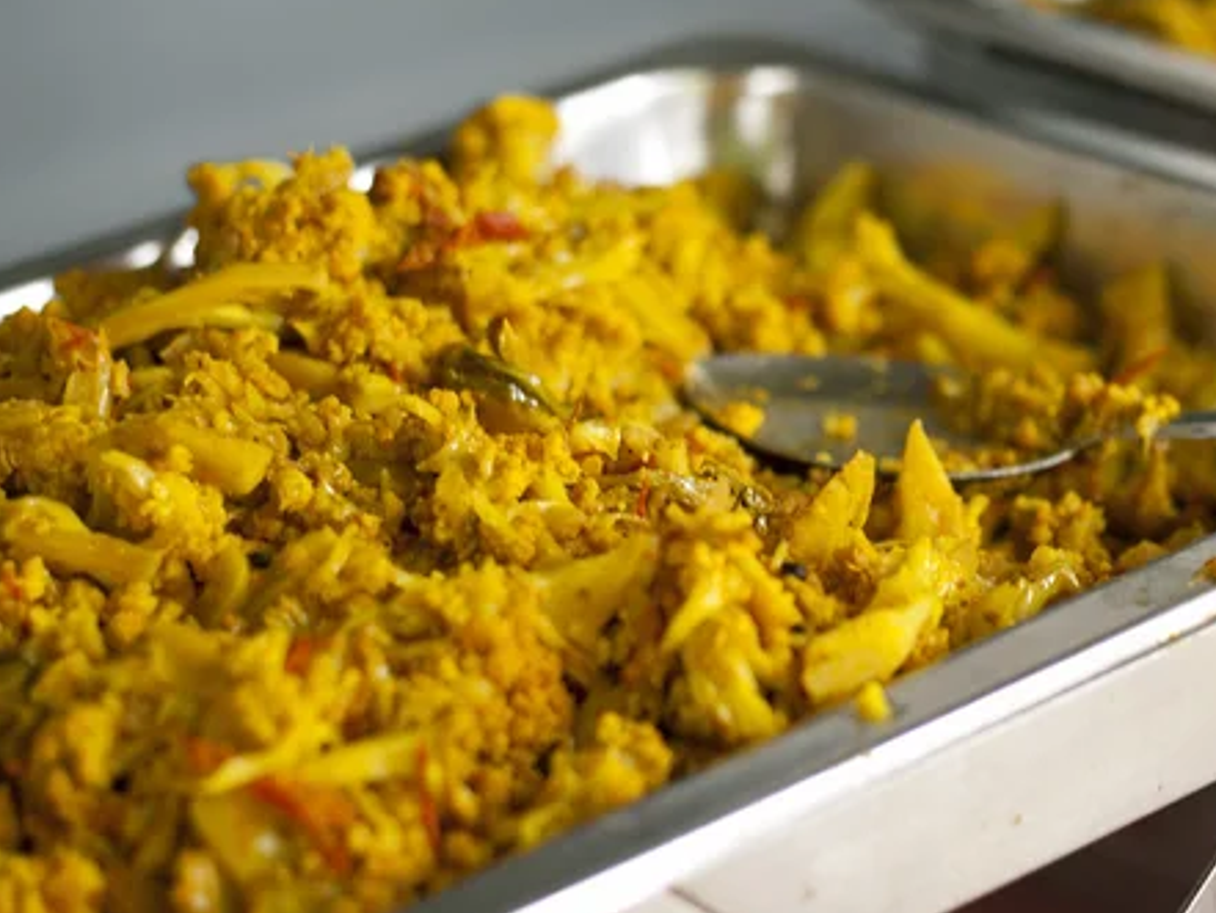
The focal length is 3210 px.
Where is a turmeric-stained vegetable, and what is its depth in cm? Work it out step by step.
Pixel: (958, 310)
Opposite edges: (858, 246), (1076, 370)
Size in the image = √((1076 − 858)² + (370 − 246)²) = 251 px
True size ≈ 5.5 cm
Depth = focal length × true size ÷ size in the image = 3210 × 5.5 ÷ 251 = 70.3 cm
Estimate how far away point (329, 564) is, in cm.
54.8
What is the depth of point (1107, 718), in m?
0.55
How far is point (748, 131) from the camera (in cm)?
77.2
